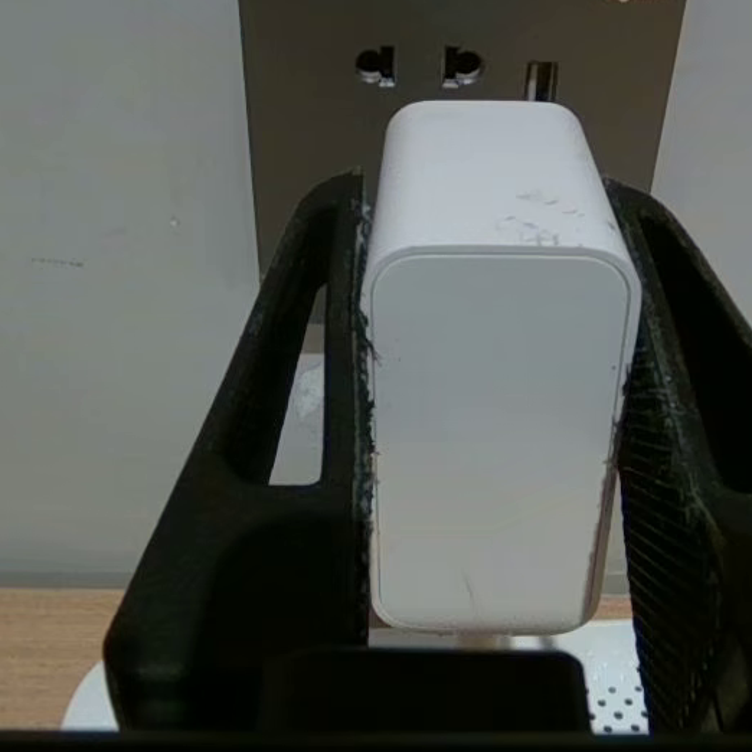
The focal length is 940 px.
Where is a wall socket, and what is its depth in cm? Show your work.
Position in the image: (314, 105)
Endpoints: (246, 105), (672, 79)
Apparent size = sqrt((672 - 246)^2 + (105 - 79)^2) = 427 px
Actual size ≈ 8.0 cm
Depth = focal length * actual size / apparent size = 940 * 8.0 / 427 = 17.6 cm
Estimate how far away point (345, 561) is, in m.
0.072
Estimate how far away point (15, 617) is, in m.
0.252
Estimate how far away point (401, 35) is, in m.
0.171
